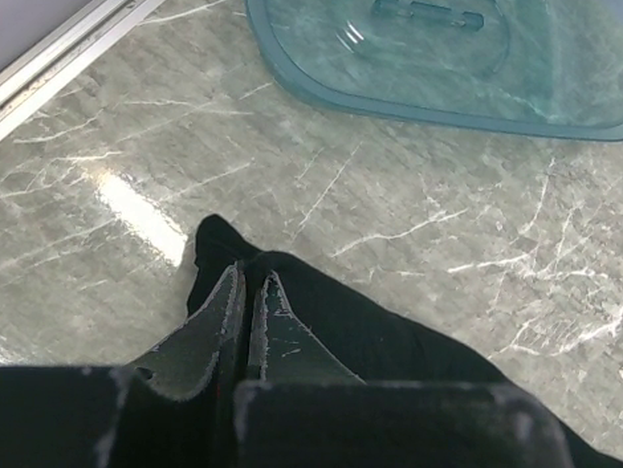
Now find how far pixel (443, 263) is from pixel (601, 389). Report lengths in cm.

~18.8 centimeters

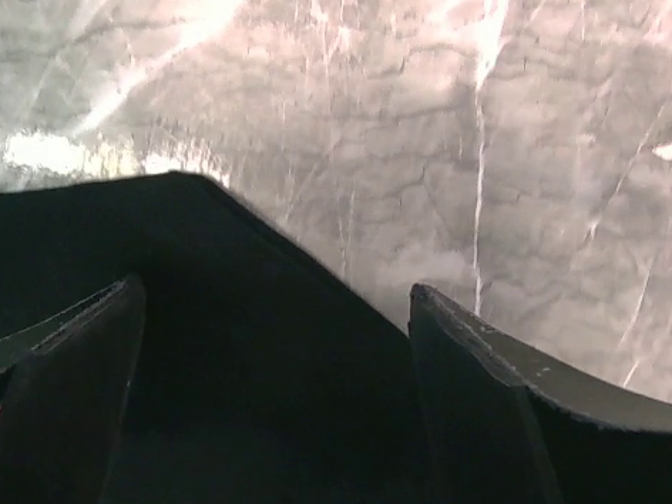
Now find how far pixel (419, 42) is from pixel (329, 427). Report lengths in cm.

~11.2 centimeters

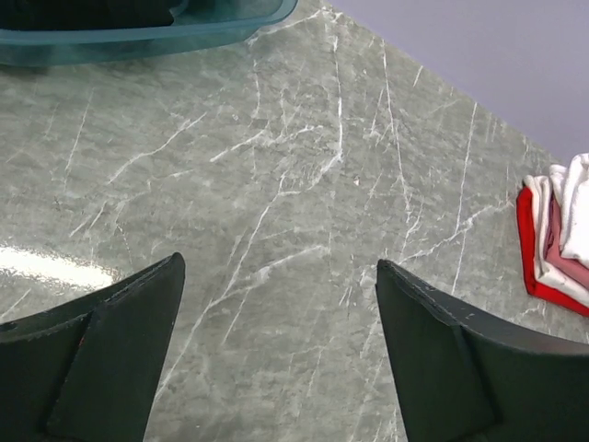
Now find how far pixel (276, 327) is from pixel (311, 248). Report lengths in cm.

~9.9 centimeters

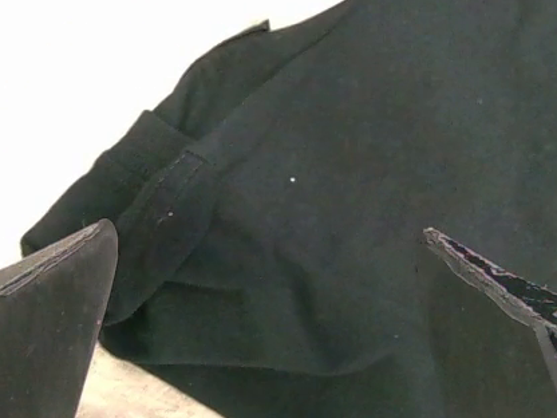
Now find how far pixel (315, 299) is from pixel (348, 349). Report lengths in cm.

~2.8 centimeters

